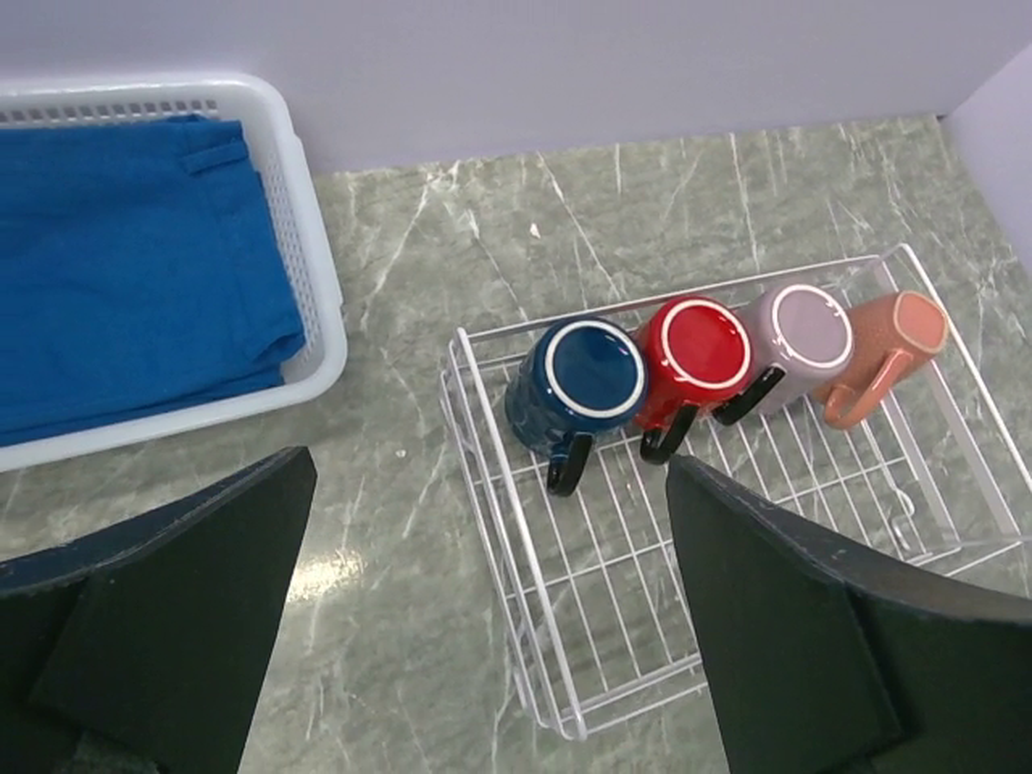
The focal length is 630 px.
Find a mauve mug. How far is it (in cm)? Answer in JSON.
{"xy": [800, 331], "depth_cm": 47.7}
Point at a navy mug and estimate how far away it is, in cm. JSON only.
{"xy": [578, 387], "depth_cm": 42.1}
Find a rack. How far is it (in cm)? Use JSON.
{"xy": [603, 652], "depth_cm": 49.5}
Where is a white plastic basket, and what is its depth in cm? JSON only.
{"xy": [242, 97], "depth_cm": 46.7}
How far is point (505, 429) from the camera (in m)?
0.54
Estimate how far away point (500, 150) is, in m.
0.63
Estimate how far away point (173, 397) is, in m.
0.44
